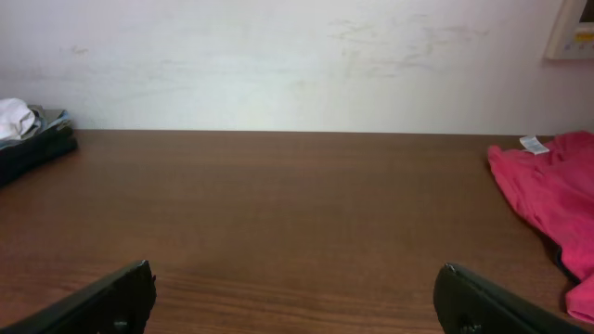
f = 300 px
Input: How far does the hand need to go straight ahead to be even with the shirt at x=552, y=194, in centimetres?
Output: 26.8 cm.
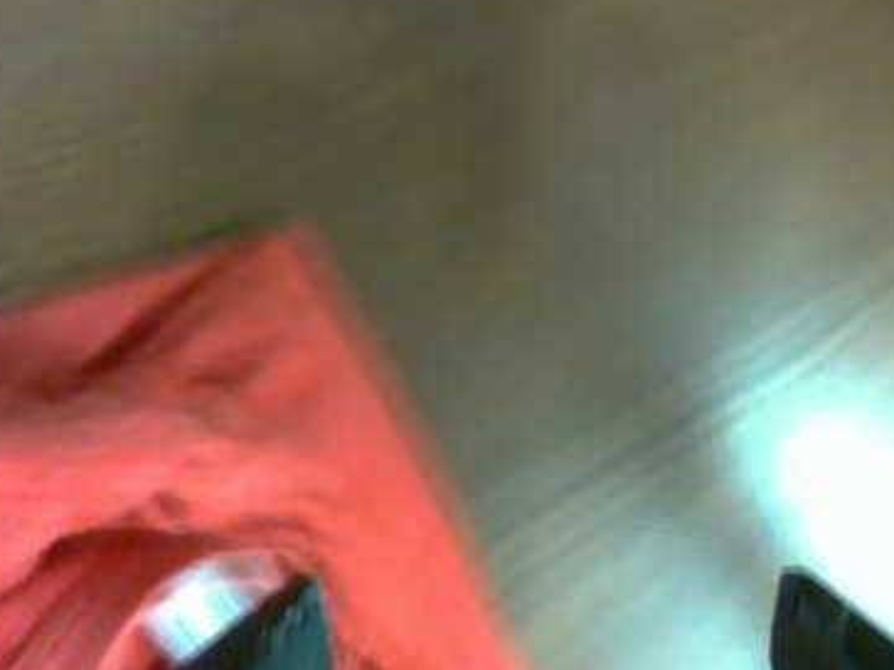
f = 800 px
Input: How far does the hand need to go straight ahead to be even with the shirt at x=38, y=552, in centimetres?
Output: 10.6 cm.
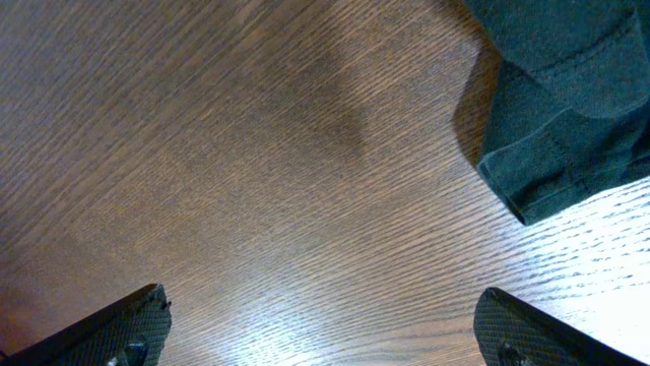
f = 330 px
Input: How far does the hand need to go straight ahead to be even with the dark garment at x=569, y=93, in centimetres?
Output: 2.8 cm.
